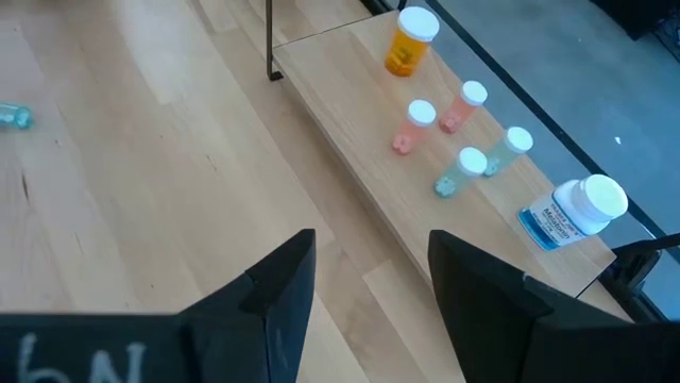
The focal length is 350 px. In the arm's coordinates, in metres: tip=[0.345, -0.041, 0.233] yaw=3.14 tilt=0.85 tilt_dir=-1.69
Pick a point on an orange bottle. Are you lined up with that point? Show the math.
Orange bottle: pixel (409, 43)
Spot straight below the gripper: (315, 329)
Error right in the picture ≈ 0.085 m
Error up in the picture ≈ 0.282 m
Picture right, in the arm's axes = (cos(yaw), sin(yaw)) = (cos(3.14), sin(3.14)) = (-1.000, 0.002)
Picture up, in the arm's axes = (-sin(yaw), cos(yaw)) = (-0.002, -1.000)
Move = error right × picture right + error up × picture up = 0.085 × (-1.000, 0.002) + 0.282 × (-0.002, -1.000) = (-0.086, -0.282) m
Goal = tip + move = (0.345, -0.041) + (-0.086, -0.282) = (0.259, -0.323) m
Length of the move = √((-0.086)² + (-0.282)²) = 0.295 m
Lined up (within 0.02 m)? 0.295 ≥ 0.02, so no
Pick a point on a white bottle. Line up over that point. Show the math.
White bottle: pixel (580, 207)
Spot straight below the gripper: (315, 329)
Error right in the picture ≈ 0.216 m
Error up in the picture ≈ 0.089 m
Picture right, in the arm's axes = (cos(yaw), sin(yaw)) = (cos(3.14), sin(3.14)) = (-1.000, 0.002)
Picture up, in the arm's axes = (-sin(yaw), cos(yaw)) = (-0.002, -1.000)
Move = error right × picture right + error up × picture up = 0.216 × (-1.000, 0.002) + 0.089 × (-0.002, -1.000) = (-0.216, -0.089) m
Goal = tip + move = (0.345, -0.041) + (-0.216, -0.089) = (0.129, -0.130) m
Length of the move = √((-0.216)² + (-0.089)²) = 0.234 m
Already lined up (within 0.02 m)? 0.234 ≥ 0.02, so no
